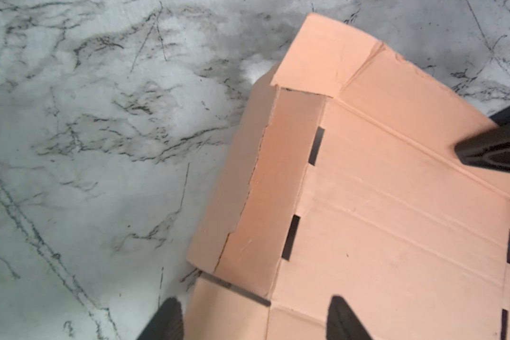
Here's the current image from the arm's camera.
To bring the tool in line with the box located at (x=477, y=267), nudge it right.
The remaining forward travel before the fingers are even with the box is 0.071 meters.
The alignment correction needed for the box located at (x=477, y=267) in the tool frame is 0.133 meters right and 0.061 meters down.
